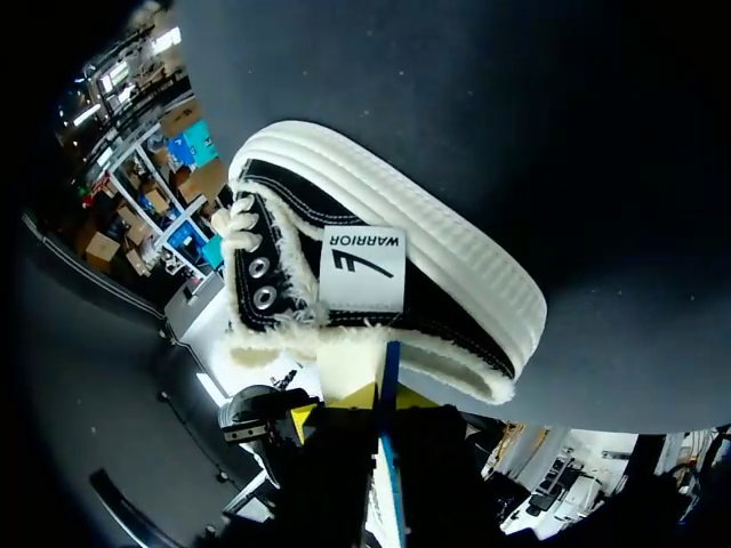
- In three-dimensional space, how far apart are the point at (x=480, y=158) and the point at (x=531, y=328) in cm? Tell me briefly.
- Best guess: 7.6 centimeters.
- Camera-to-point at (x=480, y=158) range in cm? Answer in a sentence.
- The depth is 7.5 centimeters.
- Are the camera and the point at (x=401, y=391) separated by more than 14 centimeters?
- no
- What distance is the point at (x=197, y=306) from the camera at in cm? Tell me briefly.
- Roughly 313.3 centimeters.
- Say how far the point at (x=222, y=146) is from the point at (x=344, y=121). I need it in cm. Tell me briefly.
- Straight line: 33.5 centimeters.
